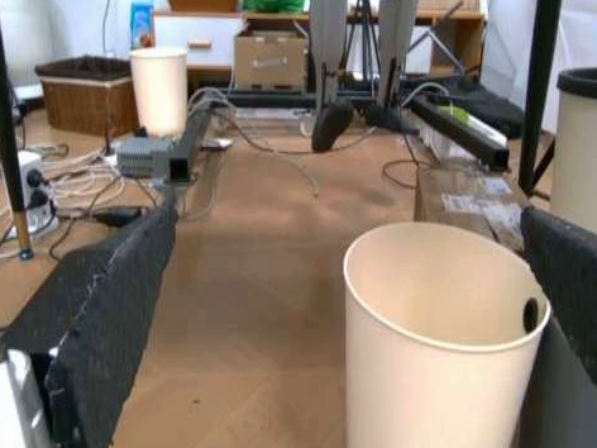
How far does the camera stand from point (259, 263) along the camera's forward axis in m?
1.035

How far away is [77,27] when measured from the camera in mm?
2411

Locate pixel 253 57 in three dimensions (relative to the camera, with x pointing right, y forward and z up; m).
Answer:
(-0.221, 2.015, 0.618)

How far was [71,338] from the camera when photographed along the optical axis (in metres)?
0.073

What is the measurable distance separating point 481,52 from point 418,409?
2.300 meters

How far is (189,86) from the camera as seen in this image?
2320mm

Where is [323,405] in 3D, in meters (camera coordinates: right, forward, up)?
(0.042, 0.692, -0.226)

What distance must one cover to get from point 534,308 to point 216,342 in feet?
1.830

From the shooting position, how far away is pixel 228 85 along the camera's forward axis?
2291 millimetres

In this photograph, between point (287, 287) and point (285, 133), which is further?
point (285, 133)

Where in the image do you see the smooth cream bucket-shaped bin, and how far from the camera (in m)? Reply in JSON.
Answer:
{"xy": [440, 347], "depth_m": 0.378}

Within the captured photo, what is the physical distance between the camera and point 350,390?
500mm

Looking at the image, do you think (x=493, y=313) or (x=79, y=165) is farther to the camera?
(x=79, y=165)

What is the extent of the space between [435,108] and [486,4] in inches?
36.38

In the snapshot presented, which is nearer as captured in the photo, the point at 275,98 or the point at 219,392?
the point at 219,392

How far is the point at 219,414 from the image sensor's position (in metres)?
0.673

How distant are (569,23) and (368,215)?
1.119m

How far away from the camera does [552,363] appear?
17.34 inches
